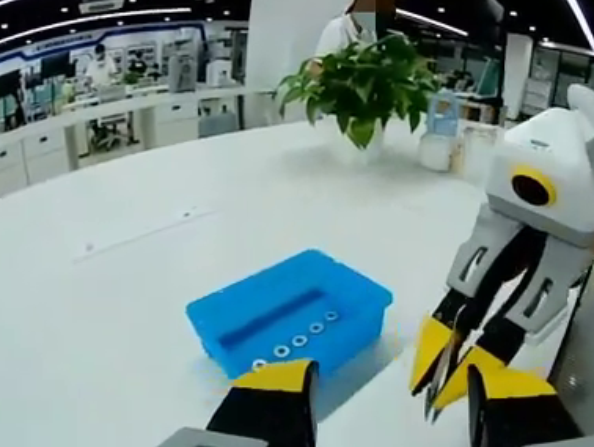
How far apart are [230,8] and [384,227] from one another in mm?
5903

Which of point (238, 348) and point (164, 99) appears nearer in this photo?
point (238, 348)

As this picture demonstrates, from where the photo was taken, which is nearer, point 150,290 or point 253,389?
point 253,389

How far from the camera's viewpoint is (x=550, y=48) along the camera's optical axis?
3.753 meters

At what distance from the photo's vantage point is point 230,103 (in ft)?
12.932

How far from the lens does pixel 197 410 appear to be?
253mm

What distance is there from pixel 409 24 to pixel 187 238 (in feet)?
17.778

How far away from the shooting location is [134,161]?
926 mm

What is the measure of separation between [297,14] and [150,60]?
3.480 metres

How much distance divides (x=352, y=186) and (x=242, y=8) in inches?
223.40

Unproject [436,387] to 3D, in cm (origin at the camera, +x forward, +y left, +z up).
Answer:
(16.4, -7.4, -9.8)

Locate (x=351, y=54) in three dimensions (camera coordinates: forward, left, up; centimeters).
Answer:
(71.4, -11.0, 40.3)

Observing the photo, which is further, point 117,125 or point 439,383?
point 117,125

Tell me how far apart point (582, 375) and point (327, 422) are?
0.847ft

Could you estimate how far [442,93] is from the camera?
0.717m

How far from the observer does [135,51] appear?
15.355ft

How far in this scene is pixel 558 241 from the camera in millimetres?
146

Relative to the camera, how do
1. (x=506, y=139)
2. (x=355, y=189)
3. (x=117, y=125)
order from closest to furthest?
(x=506, y=139) < (x=355, y=189) < (x=117, y=125)

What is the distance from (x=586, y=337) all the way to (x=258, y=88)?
3297mm

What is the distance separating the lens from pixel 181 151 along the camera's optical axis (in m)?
0.983

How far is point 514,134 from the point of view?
0.446 ft

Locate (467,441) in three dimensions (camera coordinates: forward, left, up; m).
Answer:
(0.199, -0.120, -0.180)

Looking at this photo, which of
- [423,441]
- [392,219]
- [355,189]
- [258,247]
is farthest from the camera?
[355,189]
